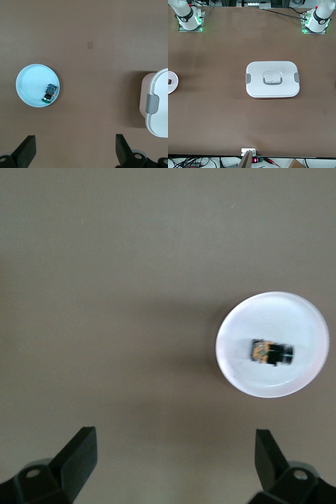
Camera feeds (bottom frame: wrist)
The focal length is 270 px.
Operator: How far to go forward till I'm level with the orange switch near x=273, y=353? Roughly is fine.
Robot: 28 cm
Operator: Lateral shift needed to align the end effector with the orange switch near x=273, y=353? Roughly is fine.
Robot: right: 14 cm
